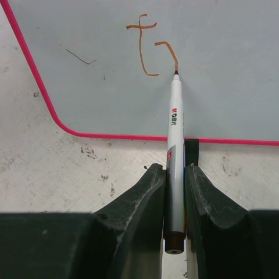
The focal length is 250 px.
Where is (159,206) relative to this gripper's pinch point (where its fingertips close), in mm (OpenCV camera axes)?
(-13, 8, -50)

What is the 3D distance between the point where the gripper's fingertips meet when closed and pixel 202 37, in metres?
0.098

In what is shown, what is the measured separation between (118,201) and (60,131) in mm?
225

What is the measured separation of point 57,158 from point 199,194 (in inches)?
8.85

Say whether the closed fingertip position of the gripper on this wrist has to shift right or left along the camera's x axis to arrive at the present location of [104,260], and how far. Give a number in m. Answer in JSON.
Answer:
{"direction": "left", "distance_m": 0.027}

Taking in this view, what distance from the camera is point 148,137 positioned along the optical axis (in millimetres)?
253

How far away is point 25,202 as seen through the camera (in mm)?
281

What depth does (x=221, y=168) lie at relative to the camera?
9.85 inches

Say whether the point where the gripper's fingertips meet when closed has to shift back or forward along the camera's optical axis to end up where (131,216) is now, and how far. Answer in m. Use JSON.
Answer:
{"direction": "back", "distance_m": 0.073}

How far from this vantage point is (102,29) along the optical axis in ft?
0.617

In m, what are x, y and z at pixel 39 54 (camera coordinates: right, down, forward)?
(-0.078, -0.068, 0.214)

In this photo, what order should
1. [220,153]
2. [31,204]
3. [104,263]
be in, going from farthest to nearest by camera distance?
[31,204] > [220,153] > [104,263]

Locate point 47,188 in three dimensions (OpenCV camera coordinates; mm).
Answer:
(-94, 52, 280)

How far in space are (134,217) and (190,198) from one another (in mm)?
27

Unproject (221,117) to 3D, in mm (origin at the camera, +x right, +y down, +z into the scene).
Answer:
(74, -20, 218)

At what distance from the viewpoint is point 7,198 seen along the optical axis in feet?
0.938

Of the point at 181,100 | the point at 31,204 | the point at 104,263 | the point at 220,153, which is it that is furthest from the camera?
the point at 31,204

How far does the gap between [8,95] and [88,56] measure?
168mm

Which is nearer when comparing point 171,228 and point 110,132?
point 171,228

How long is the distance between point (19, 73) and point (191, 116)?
23.0 centimetres

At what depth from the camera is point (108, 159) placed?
27.7 centimetres

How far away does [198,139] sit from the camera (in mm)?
236

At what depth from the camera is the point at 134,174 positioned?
0.875ft

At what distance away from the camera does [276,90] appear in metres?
0.188

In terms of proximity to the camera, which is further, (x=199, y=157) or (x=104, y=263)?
(x=199, y=157)

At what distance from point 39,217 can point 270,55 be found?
188mm

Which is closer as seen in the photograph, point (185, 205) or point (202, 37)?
point (185, 205)
